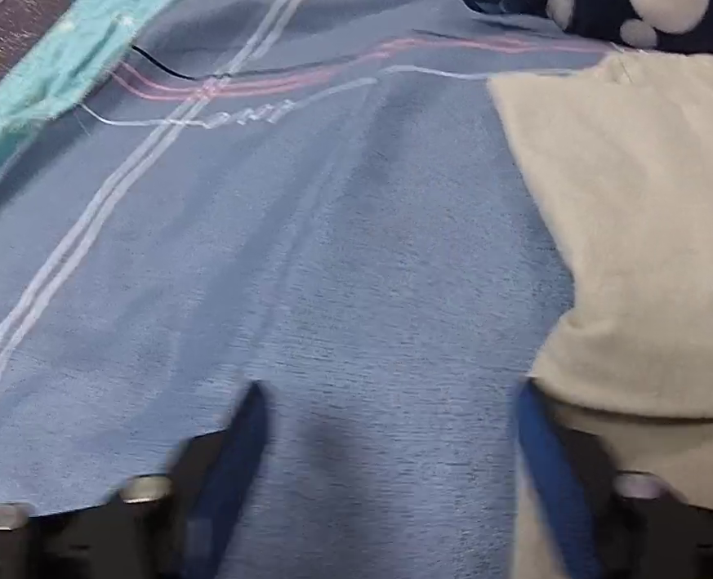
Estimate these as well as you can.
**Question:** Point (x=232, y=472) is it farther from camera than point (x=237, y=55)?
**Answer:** no

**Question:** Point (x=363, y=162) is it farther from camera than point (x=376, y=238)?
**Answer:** yes

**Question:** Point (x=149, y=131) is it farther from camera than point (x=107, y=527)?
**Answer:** yes

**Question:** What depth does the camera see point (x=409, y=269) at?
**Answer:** ~6.8 inches

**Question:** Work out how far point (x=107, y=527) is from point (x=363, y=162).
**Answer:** ~7.3 inches

